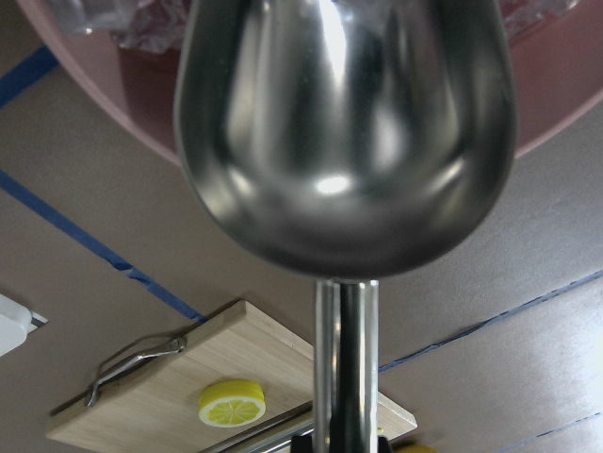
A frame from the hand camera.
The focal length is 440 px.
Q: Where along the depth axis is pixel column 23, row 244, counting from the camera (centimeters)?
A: about 27.0 cm
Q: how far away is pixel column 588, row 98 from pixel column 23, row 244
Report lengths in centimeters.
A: about 30.7 cm
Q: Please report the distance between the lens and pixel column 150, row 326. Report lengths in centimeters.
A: about 34.4 cm
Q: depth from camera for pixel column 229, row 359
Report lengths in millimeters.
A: about 363 mm
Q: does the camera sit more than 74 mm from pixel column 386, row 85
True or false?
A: true
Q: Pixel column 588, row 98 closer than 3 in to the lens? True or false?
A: false
